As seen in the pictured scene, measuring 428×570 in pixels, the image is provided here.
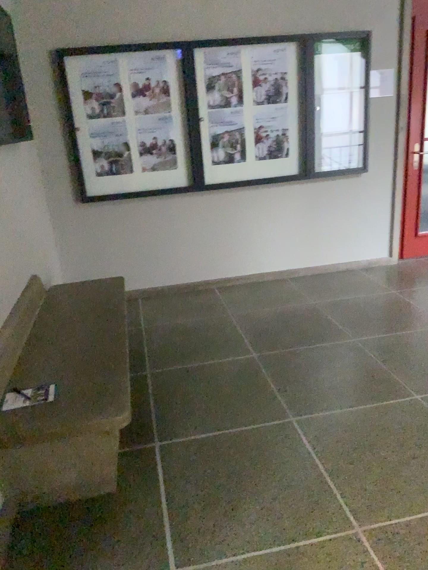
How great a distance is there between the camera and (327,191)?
4.25 meters

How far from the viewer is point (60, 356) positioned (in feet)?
7.23

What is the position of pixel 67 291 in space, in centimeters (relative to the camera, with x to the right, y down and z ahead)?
(-95, 8, 308)

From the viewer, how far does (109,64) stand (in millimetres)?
3576

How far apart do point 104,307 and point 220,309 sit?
124 cm

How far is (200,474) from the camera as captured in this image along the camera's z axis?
6.69ft

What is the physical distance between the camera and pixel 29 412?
175cm

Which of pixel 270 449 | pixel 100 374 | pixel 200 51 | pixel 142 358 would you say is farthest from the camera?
pixel 200 51

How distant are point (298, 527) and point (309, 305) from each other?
2.16 metres

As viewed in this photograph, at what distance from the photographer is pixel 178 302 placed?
13.1 feet

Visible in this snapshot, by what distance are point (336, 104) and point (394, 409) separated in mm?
2681

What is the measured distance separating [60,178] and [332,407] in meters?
2.70

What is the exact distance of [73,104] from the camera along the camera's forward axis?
3.61 metres

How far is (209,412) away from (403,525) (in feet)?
3.44

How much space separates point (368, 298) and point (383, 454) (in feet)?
6.08

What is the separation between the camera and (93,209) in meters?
3.89

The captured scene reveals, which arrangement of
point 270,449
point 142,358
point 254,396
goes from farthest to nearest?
point 142,358 > point 254,396 > point 270,449

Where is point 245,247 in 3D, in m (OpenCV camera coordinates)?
(0.29, -0.28, 4.26)

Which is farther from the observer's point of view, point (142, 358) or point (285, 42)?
point (285, 42)

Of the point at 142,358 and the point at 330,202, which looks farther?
the point at 330,202

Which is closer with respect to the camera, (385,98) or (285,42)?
(285,42)

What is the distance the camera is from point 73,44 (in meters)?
3.51

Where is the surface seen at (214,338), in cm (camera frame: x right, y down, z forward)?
(1, 41, 329)
